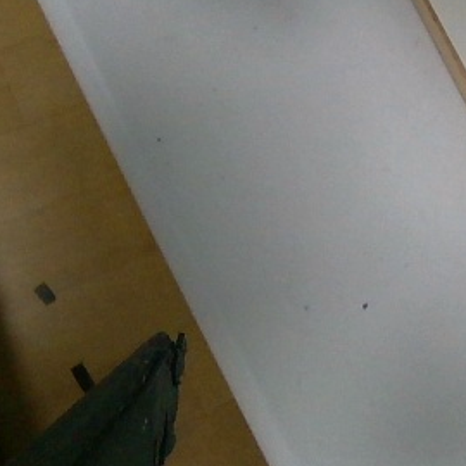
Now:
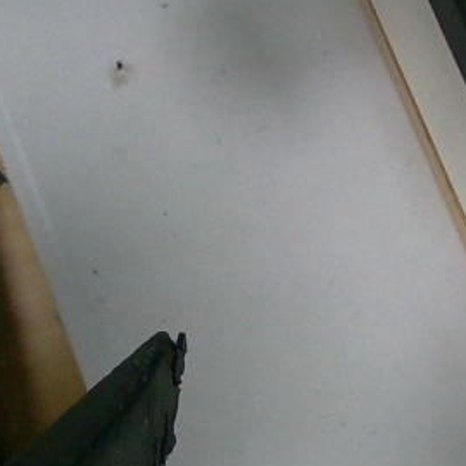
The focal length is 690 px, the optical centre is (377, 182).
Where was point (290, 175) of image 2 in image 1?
[318, 54]
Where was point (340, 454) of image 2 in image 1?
[381, 282]
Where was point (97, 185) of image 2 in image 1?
[153, 66]
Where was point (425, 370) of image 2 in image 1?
[444, 211]
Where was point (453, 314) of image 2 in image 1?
[463, 166]
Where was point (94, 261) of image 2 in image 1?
[156, 130]
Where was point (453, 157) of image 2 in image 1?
[457, 26]
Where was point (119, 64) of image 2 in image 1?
out of view
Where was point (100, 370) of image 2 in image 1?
[171, 220]
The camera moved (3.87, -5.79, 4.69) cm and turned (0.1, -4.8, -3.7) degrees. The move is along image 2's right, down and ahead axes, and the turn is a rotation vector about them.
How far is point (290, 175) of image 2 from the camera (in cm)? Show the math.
In image 1: (318, 54)
Lens distortion: small
Corrected for the turn = (318, 54) rotated by (-0.1, 4.8, 3.7) degrees = (384, 54)
Parallax in y = 54 - 175 = -121 px
Pixels from centre = 54 - 182 = -128 px
Depth = (focal length * move down - pixels from centre * move ahead) / parallax = (690 * (-5.79) - (-128) * 4.69) / (-121) = (-3995.1 - (-600.32)) / (-121) = -3394.78 / (-121) = 28.1 cm
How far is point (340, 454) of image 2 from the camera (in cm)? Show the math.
In image 1: (381, 282)
Lens distortion: small
Corrected for the turn = (381, 282) rotated by (-0.1, 4.8, 3.7) degrees = (432, 286)
Parallax in y = 286 - 454 = -168 px
Pixels from centre = 286 - 182 = 104 px
Depth = (focal length * move down - pixels from centre * move ahead) / parallax = (690 * (-5.79) - 104 * 4.69) / (-168) = (-3995.1 - 487.76) / (-168) = -4482.86 / (-168) = 26.7 cm
